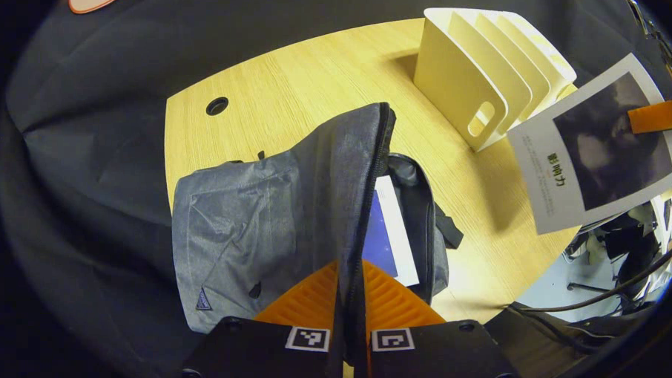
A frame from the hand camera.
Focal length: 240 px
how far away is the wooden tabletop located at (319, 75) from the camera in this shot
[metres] The wooden tabletop located at (319, 75) sits about 0.451 m away.
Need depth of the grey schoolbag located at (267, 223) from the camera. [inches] Around 12.2 in.
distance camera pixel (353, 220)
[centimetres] That's 12.6 cm.
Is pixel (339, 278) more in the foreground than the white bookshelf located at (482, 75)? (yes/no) yes
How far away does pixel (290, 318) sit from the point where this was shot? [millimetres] Somewhere near 85 mm.
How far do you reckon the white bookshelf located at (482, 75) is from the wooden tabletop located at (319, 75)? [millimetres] About 332 mm, straight-line.
